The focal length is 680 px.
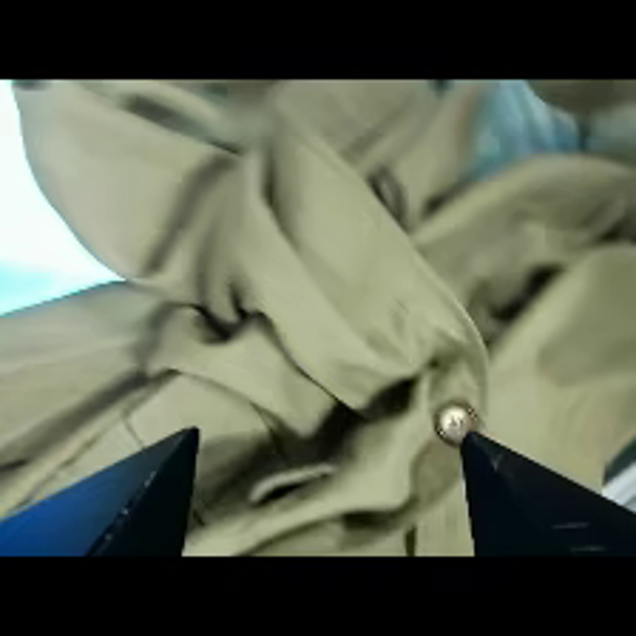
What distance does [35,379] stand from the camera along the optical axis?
0.304 m

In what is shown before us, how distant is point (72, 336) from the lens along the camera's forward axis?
1.016ft

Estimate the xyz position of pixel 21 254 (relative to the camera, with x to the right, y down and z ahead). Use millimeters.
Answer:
(-121, -33, 300)

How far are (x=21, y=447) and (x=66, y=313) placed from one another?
6.3cm

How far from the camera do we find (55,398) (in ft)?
1.011

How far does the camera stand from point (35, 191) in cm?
30.0

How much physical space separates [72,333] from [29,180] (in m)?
0.070

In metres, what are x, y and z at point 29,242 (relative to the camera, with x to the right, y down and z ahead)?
(-0.118, -0.038, 0.301)

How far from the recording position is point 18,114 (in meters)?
0.285

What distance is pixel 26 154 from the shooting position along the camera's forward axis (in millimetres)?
289

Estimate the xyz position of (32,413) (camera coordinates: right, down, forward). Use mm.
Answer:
(-118, 38, 305)

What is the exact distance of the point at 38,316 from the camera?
0.303 m

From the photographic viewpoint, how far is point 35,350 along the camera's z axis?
0.994ft

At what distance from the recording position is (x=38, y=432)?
30.7 cm
